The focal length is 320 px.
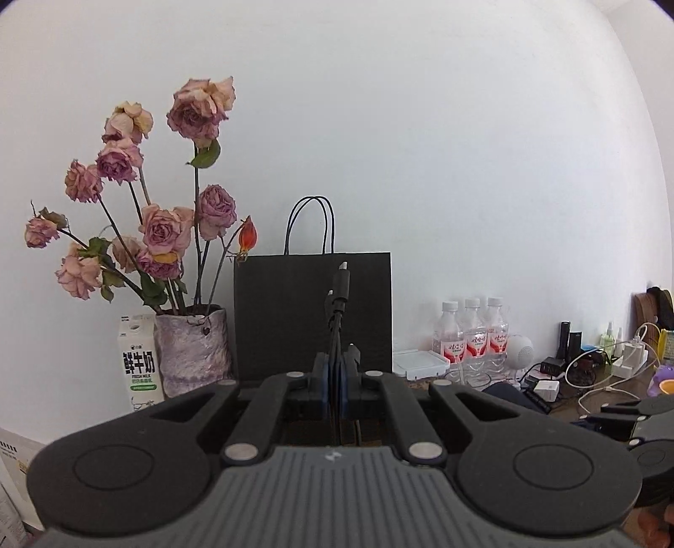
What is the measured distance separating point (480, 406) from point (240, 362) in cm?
45.8

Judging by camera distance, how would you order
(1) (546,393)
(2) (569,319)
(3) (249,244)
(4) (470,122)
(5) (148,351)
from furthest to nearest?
1. (2) (569,319)
2. (4) (470,122)
3. (1) (546,393)
4. (5) (148,351)
5. (3) (249,244)

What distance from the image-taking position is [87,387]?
53.3 centimetres

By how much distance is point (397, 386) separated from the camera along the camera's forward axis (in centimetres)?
9.4

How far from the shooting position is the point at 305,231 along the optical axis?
1.954 ft

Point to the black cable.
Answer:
[338,295]

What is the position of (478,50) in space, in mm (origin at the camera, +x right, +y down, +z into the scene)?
(412, -662, 647)

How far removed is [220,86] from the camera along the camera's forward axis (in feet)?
0.92

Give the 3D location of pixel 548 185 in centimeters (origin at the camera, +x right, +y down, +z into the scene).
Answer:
(59.3, -26.9, 69.4)

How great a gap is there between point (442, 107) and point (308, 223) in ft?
1.43

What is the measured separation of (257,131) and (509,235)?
0.62 m

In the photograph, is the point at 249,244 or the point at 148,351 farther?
the point at 148,351

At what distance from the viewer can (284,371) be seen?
494 mm

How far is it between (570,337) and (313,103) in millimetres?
882

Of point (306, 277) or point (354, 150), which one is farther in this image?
point (354, 150)

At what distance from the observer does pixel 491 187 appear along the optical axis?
2.171 ft

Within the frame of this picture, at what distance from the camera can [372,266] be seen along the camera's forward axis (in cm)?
50.0

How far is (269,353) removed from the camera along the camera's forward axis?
490 millimetres
